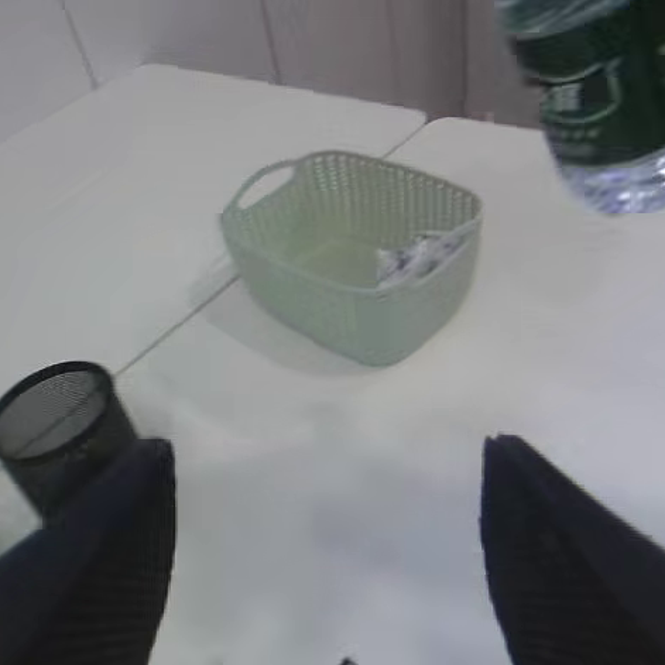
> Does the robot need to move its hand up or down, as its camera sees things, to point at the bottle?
Looks like up.
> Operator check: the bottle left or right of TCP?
Right for the bottle.
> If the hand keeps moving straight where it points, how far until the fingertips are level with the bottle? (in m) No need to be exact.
Around 0.12 m to go.
